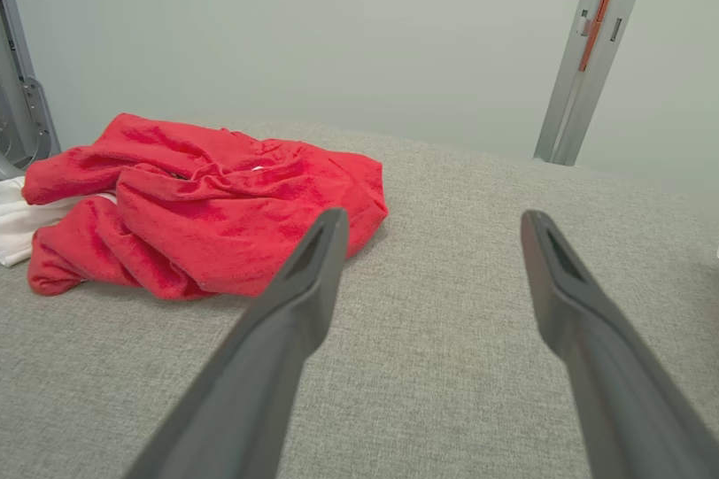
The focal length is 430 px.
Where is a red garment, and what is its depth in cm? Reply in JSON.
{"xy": [226, 195], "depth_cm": 25.2}
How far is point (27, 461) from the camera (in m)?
0.17
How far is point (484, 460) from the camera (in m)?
0.19
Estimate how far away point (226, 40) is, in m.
0.75
